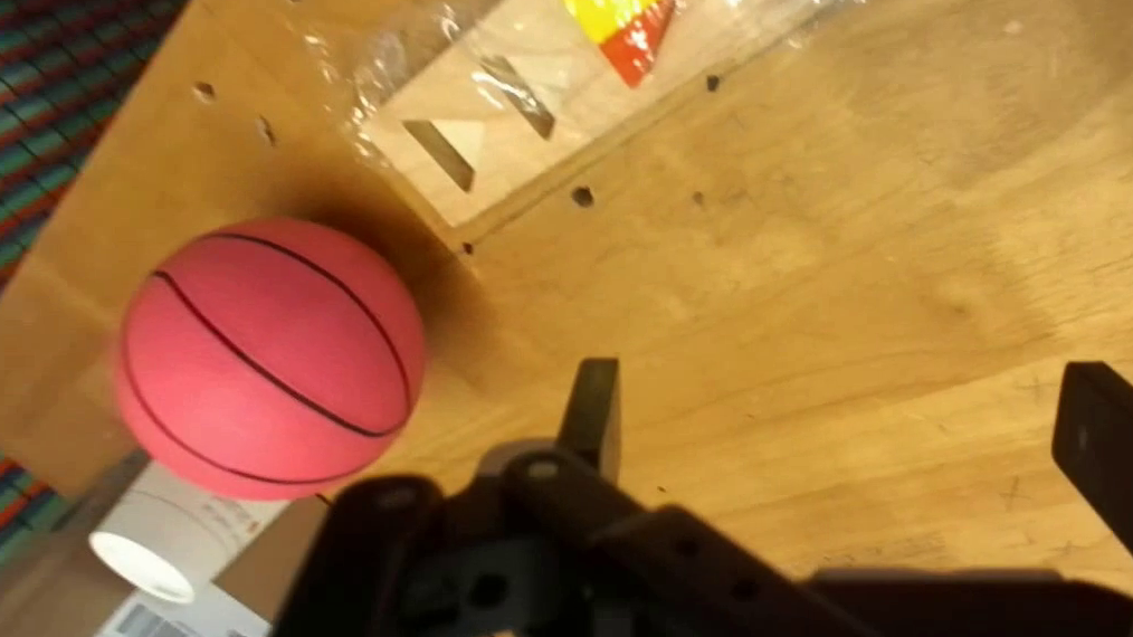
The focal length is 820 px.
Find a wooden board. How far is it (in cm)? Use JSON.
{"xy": [467, 150], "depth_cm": 32.1}
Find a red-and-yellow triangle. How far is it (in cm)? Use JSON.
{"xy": [621, 7], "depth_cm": 23.8}
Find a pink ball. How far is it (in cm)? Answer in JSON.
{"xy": [274, 336], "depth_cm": 29.6}
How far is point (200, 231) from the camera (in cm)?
41.7
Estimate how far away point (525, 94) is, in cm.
28.3
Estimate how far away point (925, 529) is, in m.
0.383
